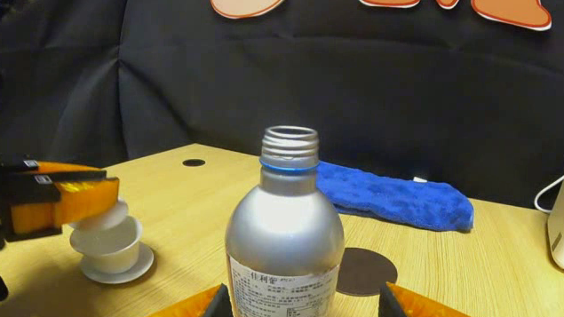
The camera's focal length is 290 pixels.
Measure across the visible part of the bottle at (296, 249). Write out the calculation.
Real size ≈ 5.5 cm
Edge pixels: (226, 249), (344, 249)
Apparent size = 344 - 226 = 118 px
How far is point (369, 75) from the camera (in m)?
0.501
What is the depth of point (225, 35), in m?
0.594
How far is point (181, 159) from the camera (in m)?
0.641
